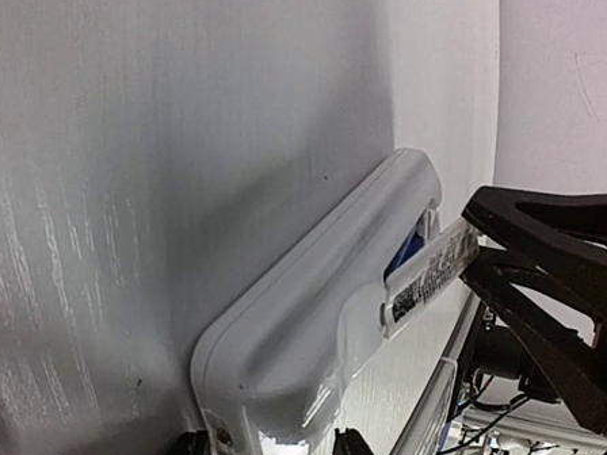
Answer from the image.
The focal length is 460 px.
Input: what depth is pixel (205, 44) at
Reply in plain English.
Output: Along the camera's viewing axis, pixel (205, 44) is 8.0 cm out.
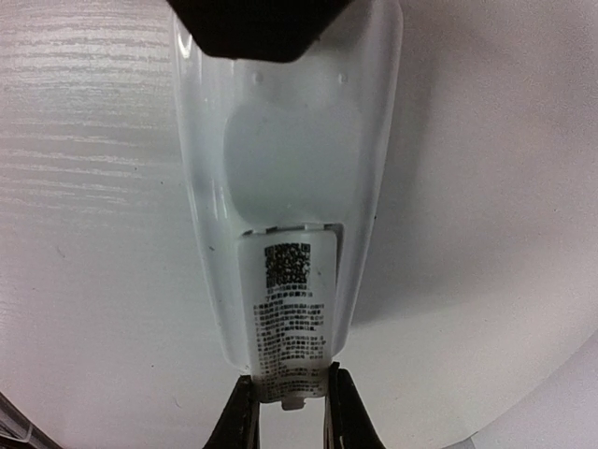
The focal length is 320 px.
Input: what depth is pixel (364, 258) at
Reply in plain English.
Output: Along the camera's viewing axis, pixel (364, 258) is 11.6 cm out.
